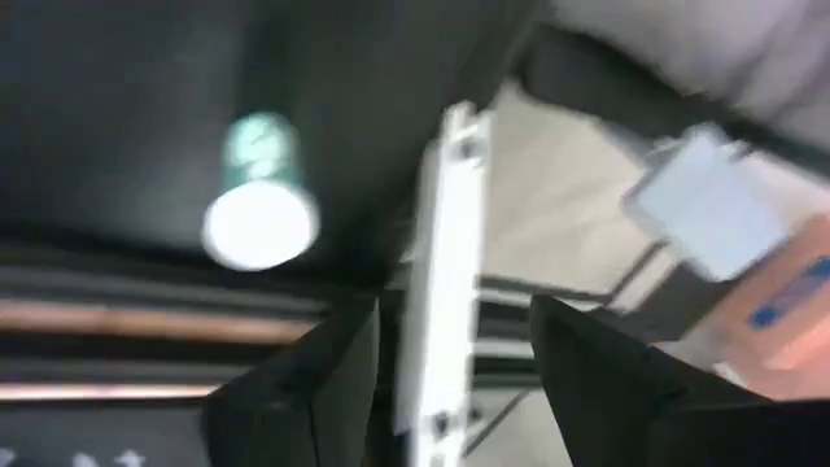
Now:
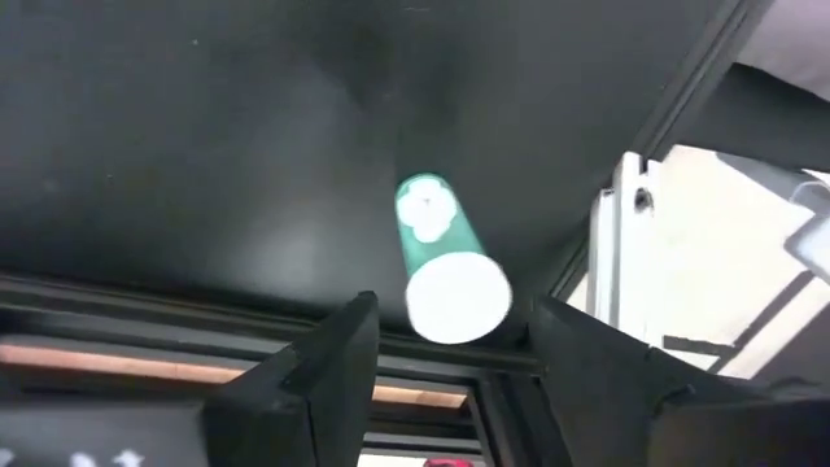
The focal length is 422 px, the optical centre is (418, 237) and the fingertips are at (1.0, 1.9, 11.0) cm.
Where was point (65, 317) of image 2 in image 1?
out of view
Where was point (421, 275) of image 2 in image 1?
[225, 200]
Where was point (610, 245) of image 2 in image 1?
[433, 192]
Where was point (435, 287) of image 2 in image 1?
[238, 212]
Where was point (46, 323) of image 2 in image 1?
out of view
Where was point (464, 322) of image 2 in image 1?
[270, 247]
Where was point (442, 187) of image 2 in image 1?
[275, 128]
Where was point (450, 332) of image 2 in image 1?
[256, 256]
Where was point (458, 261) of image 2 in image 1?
[258, 190]
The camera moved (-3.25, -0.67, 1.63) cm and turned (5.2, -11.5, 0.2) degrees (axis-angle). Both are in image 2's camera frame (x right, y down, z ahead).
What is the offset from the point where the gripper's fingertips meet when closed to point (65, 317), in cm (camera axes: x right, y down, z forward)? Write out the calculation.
Match in image 1: out of view, so can't triangulate
Estimated depth: about 15.5 cm
Right of the camera: about -13.2 cm
Down from the camera: about 3.0 cm
Offset = (right, down, depth) - fingertips = (-13.2, 3.0, 15.5) - (1.0, 1.9, 11.0) = (-14.2, 1.1, 4.5) cm
Would closing now pinch that exact spot? no
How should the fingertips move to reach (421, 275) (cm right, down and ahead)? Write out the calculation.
Match in image 1: (225, 200)
Lens distortion: small
Without the rotation = (225, 200) rotated by (-5.2, 11.5, -0.2) degrees = (320, 240)
Parallax in x = 320 - 421 = -101 px
Pixels from centre = 320 - 418 = -98 px
Depth = (focal length * move right - pixels from centre * move ahead) / parallax = (422 * (-3.25) - (-98) * 1.63) / (-101) = (-1371.5 - (-159.74)) / (-101) = -1211.76 / (-101) = 12.0 cm
Right of the camera = (x - centre x) * depth / focal length = (421 - 418) * 12.0 / 422 = 0.1 cm
Down from the camera = (y - centre y) * depth / focal length = (275 - 237) * 12.0 / 422 = 1.1 cm
Offset = (right, down, depth) - fingertips = (0.1, 1.1, 12.0) - (1.0, 1.9, 11.0) = (-0.9, -0.8, 1.0) cm
Would closing now pinch that exact spot? maybe
